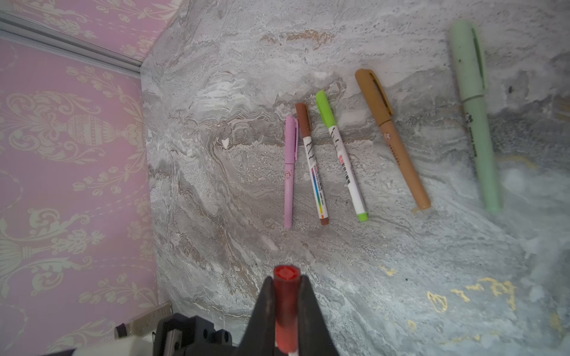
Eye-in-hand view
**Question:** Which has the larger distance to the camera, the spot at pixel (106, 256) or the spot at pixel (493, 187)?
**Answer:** the spot at pixel (106, 256)

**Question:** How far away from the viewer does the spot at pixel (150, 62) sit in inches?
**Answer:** 22.0in

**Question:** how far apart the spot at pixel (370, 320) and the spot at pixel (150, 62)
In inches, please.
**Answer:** 28.7in

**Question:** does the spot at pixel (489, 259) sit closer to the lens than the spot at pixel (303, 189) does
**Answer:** yes

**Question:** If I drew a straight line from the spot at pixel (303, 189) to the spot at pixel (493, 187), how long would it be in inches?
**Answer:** 6.7in

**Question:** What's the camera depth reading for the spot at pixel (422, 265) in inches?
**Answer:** 7.2in

